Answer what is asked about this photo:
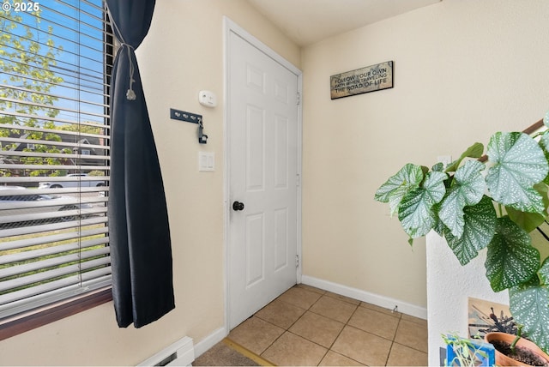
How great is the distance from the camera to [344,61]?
2.20m

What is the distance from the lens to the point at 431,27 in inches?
71.7

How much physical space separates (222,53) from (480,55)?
1763mm

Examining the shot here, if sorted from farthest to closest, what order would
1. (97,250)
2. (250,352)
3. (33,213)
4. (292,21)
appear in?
1. (292,21)
2. (250,352)
3. (97,250)
4. (33,213)

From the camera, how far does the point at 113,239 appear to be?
39.7 inches

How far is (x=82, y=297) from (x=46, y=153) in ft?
2.02

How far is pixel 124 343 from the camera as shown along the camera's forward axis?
1166 mm

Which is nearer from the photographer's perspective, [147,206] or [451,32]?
[147,206]

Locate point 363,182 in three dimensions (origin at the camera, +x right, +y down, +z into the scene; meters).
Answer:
(0.78, -0.01, 2.13)

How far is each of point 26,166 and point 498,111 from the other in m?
2.56

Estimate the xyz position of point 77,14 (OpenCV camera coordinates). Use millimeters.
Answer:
(-846, -728, 1037)

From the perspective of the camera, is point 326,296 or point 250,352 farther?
point 326,296

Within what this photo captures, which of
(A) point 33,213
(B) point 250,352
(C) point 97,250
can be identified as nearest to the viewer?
(A) point 33,213

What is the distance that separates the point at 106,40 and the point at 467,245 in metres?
1.61

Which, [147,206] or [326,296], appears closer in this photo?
[147,206]

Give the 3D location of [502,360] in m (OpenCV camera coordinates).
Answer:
(0.62, 0.48, 0.65)

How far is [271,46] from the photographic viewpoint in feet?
6.77

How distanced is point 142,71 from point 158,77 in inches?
3.2

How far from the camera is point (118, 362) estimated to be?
1145mm

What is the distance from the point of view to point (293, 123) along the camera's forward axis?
2.38m

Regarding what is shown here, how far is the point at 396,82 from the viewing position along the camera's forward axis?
1.96 meters

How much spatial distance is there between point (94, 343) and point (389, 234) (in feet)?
6.61

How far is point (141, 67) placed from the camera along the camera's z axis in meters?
1.20
